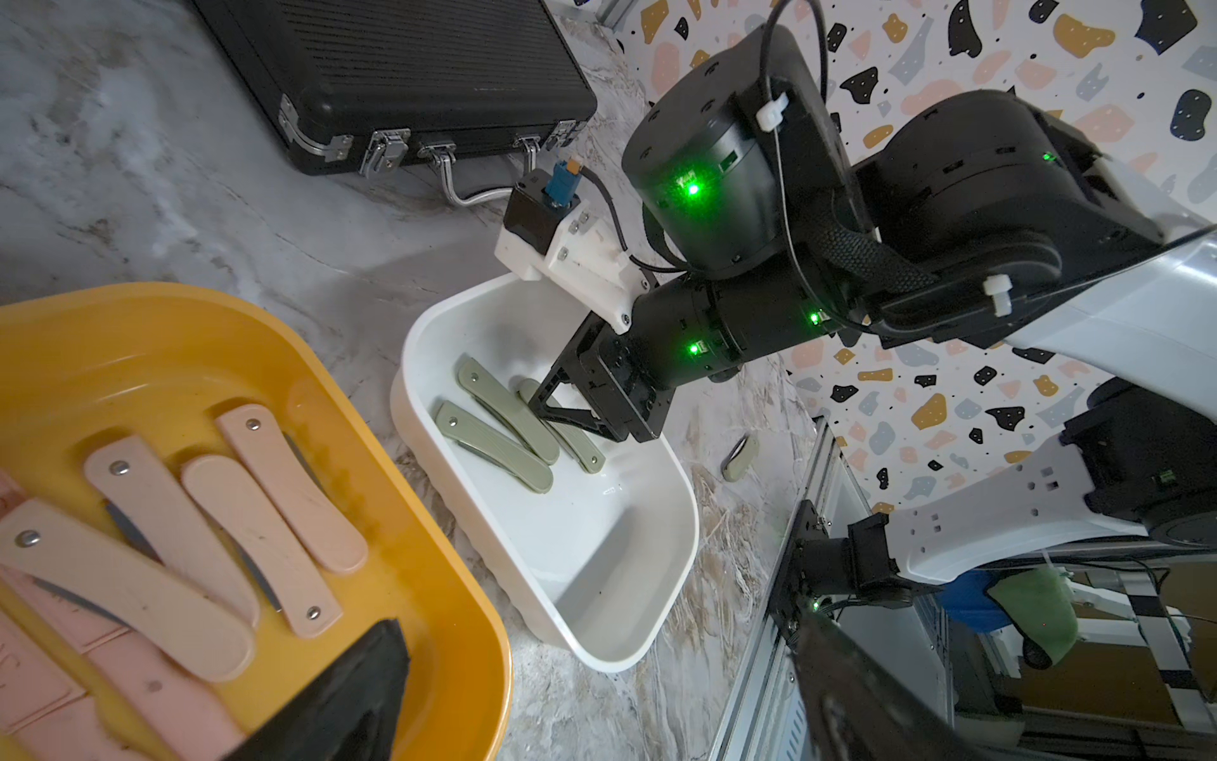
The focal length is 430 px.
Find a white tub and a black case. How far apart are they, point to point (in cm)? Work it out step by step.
White tub: at (589, 550), depth ≈ 34.4 cm
Black case: at (463, 72), depth ≈ 31.7 cm
Gap in the image plane ≈ 35.4 cm
Depth gap = 34.4 - 31.7 = 2.7 cm
Distance = sqrt(gap in the image plane^2 + depth gap^2) = sqrt(35.4^2 + 2.7^2) = 35.5 cm
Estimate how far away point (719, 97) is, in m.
0.150
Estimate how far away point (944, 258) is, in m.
0.158
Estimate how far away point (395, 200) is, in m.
0.320
